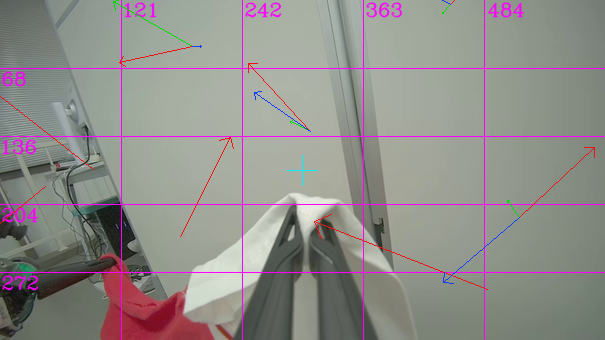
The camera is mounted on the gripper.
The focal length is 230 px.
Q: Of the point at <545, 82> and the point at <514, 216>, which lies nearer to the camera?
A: The point at <545, 82>
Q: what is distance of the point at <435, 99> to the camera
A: 34.9 cm
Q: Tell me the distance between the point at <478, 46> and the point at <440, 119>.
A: 10.2 cm
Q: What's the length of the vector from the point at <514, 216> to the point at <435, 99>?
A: 20.8 cm
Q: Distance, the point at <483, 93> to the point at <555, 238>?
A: 22.8 cm
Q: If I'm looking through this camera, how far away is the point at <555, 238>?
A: 31.2 cm
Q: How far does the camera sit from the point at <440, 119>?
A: 35.2 cm
